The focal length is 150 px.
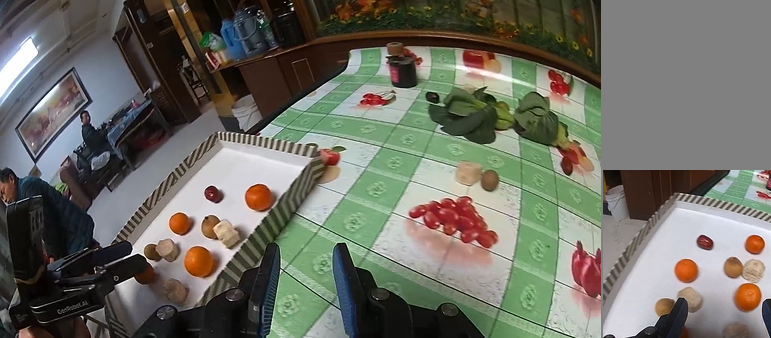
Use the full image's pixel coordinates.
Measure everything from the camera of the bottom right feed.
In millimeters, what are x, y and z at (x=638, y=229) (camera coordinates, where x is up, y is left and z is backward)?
(272, 553, -1622)

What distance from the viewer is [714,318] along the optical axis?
0.167 meters

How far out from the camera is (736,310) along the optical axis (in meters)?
0.172

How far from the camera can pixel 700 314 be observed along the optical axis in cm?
17.3

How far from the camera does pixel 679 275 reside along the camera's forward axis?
0.637 feet

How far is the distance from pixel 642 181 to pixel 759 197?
1286 millimetres

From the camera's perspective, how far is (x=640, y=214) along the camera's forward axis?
5.484 ft

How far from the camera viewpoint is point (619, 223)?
5.716 ft

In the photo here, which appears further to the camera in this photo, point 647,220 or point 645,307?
point 647,220

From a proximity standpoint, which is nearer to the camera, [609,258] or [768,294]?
[768,294]

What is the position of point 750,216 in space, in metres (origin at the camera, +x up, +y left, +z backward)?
(0.079, -0.125, -0.283)

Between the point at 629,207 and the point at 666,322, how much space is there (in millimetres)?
1809

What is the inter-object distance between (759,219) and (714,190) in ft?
0.657

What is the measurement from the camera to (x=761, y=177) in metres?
0.529

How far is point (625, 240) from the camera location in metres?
1.518

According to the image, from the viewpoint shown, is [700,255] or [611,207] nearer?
[700,255]

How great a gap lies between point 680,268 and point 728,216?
0.172m
